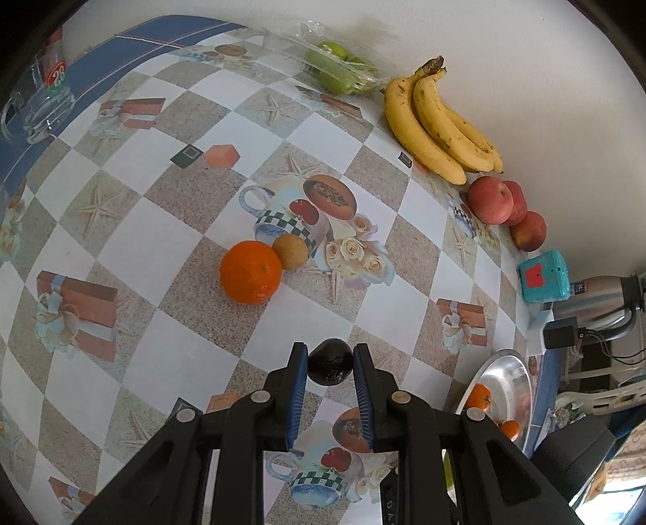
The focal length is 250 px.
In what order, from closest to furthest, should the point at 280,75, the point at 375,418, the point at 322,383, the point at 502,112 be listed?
the point at 375,418 → the point at 322,383 → the point at 280,75 → the point at 502,112

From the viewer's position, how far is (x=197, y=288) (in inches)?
5.98

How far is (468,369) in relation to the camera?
0.236 meters

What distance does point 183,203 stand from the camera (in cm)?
15.9

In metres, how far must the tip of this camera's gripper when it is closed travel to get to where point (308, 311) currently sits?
0.054

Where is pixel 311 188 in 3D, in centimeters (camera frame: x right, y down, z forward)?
(-1.4, -8.4, 20.6)

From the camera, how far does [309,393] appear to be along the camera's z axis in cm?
16.6

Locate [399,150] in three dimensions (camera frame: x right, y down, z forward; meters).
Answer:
(0.092, -0.170, 0.272)

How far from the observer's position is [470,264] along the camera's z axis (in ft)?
0.900

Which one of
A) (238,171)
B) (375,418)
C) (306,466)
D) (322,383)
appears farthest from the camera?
(238,171)

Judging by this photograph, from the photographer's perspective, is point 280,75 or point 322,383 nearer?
point 322,383

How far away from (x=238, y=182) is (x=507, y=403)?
1.398ft

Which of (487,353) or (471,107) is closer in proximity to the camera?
(487,353)

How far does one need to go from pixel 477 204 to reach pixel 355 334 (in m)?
0.267

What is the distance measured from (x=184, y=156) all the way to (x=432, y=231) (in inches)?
10.21

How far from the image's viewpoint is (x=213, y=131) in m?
0.180

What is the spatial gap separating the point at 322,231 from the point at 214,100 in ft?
0.608

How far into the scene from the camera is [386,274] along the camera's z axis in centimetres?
21.6

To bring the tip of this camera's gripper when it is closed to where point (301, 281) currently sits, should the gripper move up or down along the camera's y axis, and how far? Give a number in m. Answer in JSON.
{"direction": "up", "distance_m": 0.037}

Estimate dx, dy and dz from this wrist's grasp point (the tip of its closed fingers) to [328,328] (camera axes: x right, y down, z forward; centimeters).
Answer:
(0.1, -0.2, 5.3)

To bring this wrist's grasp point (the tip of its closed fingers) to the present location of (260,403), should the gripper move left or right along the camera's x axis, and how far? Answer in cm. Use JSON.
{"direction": "left", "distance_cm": 2.1}

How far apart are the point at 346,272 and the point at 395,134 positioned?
0.209 meters

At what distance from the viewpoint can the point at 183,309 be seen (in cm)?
14.5

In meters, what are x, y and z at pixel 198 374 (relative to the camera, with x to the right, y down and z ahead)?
(-0.084, 0.059, 0.139)

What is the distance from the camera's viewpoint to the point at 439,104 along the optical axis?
0.757 feet

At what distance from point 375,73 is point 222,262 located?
0.293 m

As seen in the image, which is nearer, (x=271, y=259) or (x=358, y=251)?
(x=271, y=259)
